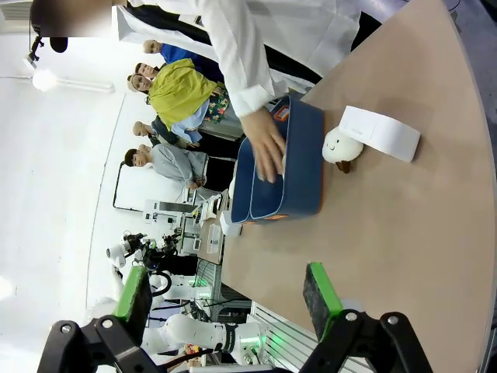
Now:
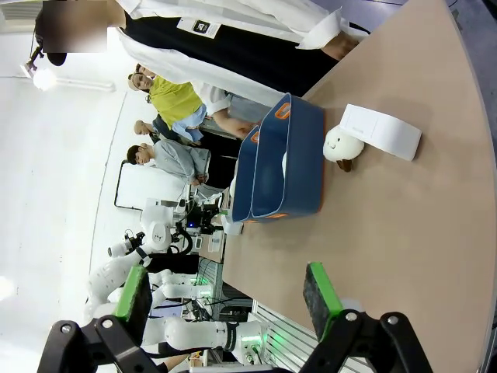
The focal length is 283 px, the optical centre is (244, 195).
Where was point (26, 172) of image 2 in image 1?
[25, 173]
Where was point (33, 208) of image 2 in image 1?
[32, 209]
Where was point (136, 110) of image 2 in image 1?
[135, 112]
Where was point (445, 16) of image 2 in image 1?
[444, 18]
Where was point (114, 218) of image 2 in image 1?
[113, 219]
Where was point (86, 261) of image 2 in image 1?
[85, 262]
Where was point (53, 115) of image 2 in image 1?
[53, 115]
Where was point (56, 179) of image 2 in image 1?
[55, 180]
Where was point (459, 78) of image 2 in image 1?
[458, 79]
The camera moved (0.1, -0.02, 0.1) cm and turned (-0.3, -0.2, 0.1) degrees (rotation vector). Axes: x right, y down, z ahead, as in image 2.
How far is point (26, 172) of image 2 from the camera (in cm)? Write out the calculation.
Match in image 1: (25, 173)
Lens distortion: too large to triangulate
Depth ≈ 318.9 cm
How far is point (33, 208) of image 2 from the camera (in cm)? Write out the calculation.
Match in image 1: (32, 209)
Lens distortion: too large to triangulate
Depth ≈ 318.9 cm
